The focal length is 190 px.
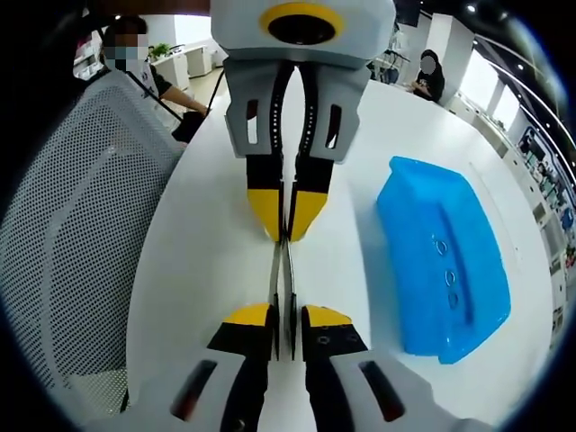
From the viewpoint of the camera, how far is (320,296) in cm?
12.9

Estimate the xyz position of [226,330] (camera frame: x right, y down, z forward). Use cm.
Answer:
(-2.9, 5.0, 7.2)

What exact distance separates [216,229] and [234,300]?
62mm

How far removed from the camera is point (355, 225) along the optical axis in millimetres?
164

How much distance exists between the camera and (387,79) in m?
1.614

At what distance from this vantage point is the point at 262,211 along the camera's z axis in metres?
0.127

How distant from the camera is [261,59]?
0.075m

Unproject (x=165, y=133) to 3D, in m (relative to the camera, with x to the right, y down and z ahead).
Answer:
(-0.158, -0.109, 0.184)

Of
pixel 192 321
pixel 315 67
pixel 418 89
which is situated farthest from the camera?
pixel 418 89

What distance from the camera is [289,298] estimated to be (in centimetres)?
12.6

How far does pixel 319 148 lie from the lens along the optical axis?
0.107 m

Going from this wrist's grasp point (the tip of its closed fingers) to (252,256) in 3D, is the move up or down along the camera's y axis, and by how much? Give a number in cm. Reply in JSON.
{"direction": "up", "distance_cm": 3.4}

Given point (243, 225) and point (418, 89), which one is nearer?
point (243, 225)

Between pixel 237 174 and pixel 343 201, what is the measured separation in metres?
0.111

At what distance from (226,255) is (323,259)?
0.076 m

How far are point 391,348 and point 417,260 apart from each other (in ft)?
0.234

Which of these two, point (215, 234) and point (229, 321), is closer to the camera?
point (229, 321)

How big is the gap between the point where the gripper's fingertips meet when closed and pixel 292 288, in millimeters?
14

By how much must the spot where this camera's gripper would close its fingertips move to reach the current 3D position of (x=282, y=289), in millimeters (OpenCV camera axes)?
(-10, -12, 4)

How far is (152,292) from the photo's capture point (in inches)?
4.54

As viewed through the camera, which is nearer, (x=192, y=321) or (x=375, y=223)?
(x=192, y=321)

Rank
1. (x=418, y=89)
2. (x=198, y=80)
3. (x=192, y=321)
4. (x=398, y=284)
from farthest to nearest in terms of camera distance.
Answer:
(x=198, y=80), (x=418, y=89), (x=398, y=284), (x=192, y=321)

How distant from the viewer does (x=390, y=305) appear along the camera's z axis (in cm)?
12.5

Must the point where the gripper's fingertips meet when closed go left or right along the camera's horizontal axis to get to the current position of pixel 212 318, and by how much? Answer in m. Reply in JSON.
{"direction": "left", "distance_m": 0.059}

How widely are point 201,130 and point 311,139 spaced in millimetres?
215

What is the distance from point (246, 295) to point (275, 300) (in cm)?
2.1

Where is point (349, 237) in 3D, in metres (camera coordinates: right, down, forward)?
(0.051, 0.015, 0.157)
